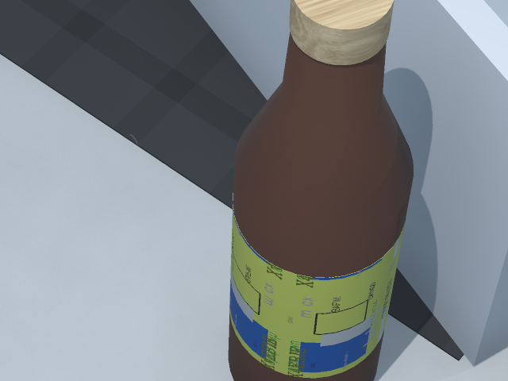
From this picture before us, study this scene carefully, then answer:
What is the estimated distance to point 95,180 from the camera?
745 millimetres

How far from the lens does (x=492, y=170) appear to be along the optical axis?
0.606 meters

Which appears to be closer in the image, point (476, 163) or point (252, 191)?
point (252, 191)

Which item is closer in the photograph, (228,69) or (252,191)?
(252,191)

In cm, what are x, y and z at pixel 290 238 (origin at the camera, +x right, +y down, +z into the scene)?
(1.2, 1.6, 57.3)

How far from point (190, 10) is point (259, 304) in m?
0.213

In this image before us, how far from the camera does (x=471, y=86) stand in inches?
23.28

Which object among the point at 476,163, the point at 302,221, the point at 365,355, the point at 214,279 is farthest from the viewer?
the point at 214,279

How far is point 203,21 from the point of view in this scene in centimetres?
79.1

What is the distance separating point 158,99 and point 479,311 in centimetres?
18.1

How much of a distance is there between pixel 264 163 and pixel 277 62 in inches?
7.00

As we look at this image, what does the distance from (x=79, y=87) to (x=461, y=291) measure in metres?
0.199

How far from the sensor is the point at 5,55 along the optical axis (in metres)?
0.778

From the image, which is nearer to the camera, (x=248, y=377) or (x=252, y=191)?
(x=252, y=191)

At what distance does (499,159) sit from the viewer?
0.598m

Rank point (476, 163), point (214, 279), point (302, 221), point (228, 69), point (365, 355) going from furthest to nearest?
point (228, 69), point (214, 279), point (365, 355), point (476, 163), point (302, 221)

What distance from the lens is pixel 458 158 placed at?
626 millimetres

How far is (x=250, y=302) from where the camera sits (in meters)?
0.627

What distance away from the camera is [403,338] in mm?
709

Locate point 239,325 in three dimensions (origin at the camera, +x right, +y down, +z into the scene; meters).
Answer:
(-0.005, 0.050, 0.653)

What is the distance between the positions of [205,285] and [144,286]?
0.025 metres

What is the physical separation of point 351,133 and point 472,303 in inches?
5.98

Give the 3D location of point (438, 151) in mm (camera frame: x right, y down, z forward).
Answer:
(67, -14, 637)
